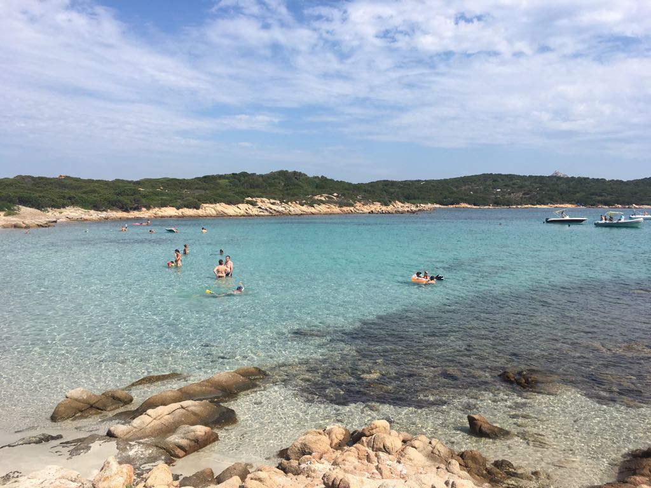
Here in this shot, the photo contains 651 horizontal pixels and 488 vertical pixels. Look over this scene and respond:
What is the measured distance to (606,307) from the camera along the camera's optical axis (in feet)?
59.8

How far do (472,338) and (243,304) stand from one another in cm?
986

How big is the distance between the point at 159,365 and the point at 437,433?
7.68m

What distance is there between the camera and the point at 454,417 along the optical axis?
9258 mm

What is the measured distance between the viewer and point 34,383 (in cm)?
1095

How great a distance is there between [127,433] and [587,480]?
806 cm

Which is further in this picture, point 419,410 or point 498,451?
point 419,410

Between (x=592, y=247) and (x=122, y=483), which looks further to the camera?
(x=592, y=247)

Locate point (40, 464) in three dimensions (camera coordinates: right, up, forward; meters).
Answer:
(-4.75, -3.68, 7.36)

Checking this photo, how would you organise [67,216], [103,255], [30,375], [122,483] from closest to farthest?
[122,483]
[30,375]
[103,255]
[67,216]

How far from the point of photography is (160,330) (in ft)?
50.4

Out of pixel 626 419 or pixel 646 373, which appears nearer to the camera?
pixel 626 419

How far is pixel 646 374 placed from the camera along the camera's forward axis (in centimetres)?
1138

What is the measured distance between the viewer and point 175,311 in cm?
1808

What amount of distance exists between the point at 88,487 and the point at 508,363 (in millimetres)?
10491

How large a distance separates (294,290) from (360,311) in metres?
5.05

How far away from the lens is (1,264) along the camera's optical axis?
2994 cm

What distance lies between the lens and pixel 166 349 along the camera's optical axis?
13.5 meters

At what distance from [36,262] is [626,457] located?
112 ft

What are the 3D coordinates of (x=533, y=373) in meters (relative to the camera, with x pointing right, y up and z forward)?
(5.39, -3.37, 11.44)

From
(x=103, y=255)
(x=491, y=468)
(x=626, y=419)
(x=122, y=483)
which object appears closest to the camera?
(x=122, y=483)

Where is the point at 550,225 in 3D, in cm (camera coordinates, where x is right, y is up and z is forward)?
(3863, 322, 7588)

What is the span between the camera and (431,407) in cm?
971
